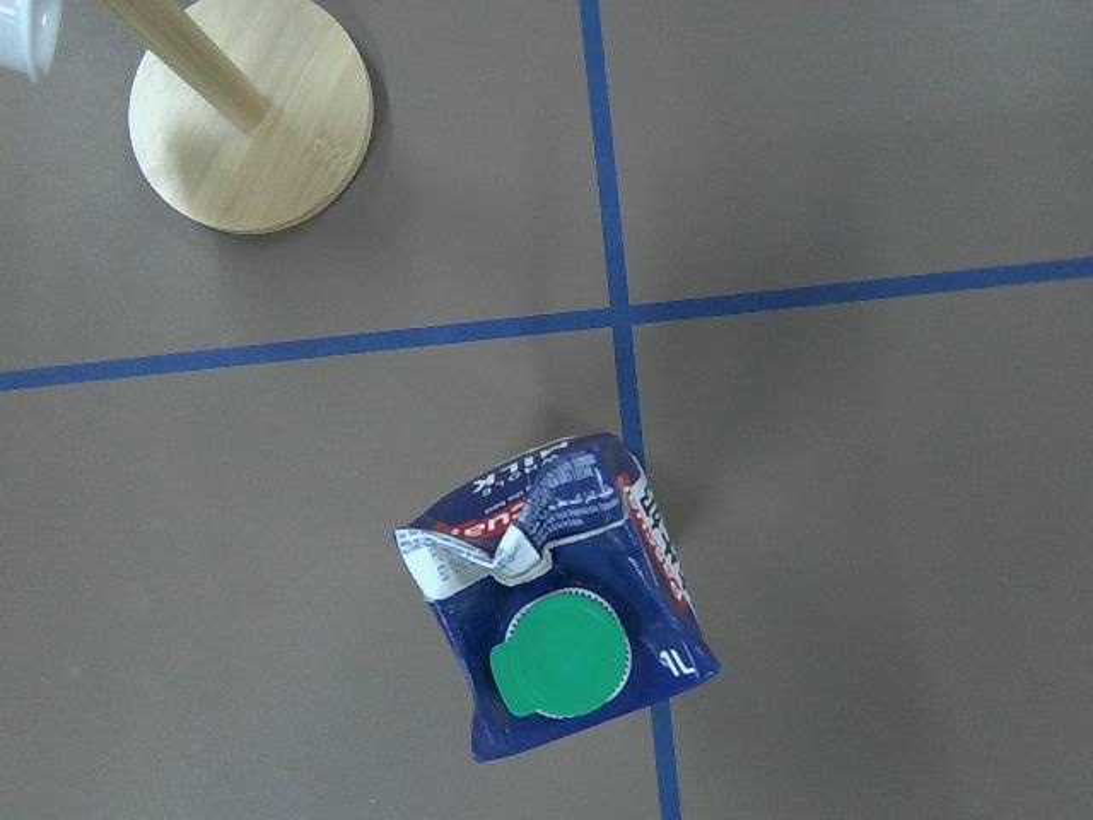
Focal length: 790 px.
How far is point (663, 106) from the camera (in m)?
0.408
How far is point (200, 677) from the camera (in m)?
0.414
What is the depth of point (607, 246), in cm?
40.8
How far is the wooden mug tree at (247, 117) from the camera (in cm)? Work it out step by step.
Physical size: about 12.9 cm
Endpoints: (128, 117), (371, 117)
Size in the image = 371 - 128 = 243 px
Depth = focal length * physical size / size in the image = 790 * 12.9 / 243 = 41.9 cm
